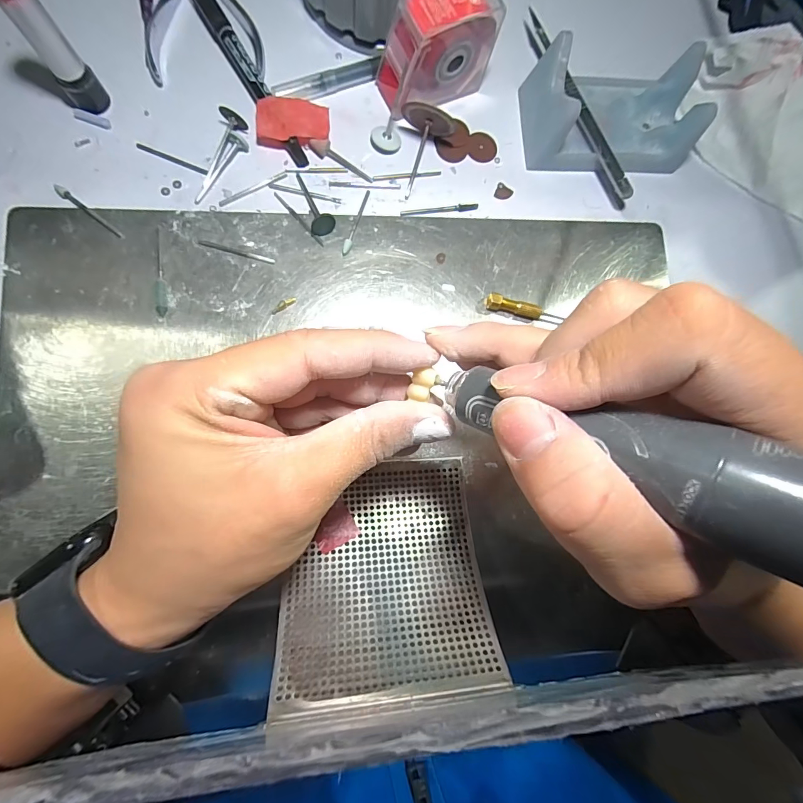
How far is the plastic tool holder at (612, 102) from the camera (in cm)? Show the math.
Edges: (519, 105), (717, 105)
Actual size ≈ 12.6 cm
Size in pixels = 717 − 519 = 198 px
Focal length ≈ 390 px
Depth = focal length × actual size / size in pixels = 390 × 12.6 / 198 = 24.8 cm
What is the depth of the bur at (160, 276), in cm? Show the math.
Edges: (161, 227), (160, 319)
Actual size ≈ 5.2 cm
Size in pixels = √((161 − 160)² + (319 − 227)²) = 92 px
Depth = focal length × actual size / size in pixels = 390 × 5.2 / 92 = 22.0 cm
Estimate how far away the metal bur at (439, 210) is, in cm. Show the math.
Edges: (400, 212), (478, 206)
Actual size ≈ 4.9 cm
Size in pixels = √((478 − 400)² + (212 − 206)²) = 78 px
Depth = focal length × actual size / size in pixels = 390 × 4.9 / 78 = 24.5 cm
